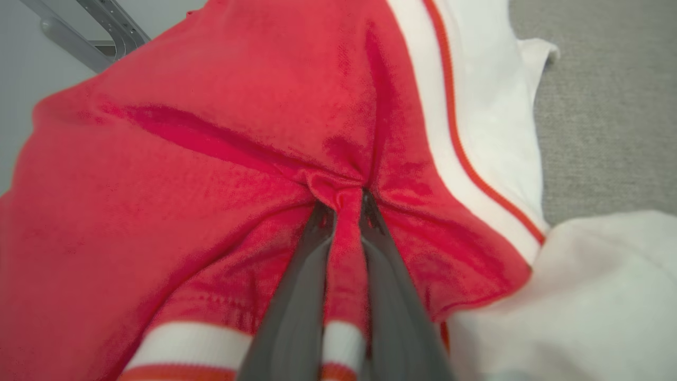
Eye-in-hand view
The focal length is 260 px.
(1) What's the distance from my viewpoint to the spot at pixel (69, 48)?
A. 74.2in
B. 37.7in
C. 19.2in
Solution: C. 19.2in
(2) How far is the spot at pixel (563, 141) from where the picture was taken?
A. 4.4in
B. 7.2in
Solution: A. 4.4in
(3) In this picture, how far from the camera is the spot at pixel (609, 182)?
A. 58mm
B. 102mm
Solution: B. 102mm
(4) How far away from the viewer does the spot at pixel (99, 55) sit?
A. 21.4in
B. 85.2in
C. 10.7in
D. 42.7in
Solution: A. 21.4in
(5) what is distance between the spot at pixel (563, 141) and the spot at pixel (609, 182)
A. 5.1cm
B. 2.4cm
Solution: B. 2.4cm
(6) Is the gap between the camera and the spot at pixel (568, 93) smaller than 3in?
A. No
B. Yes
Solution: A. No
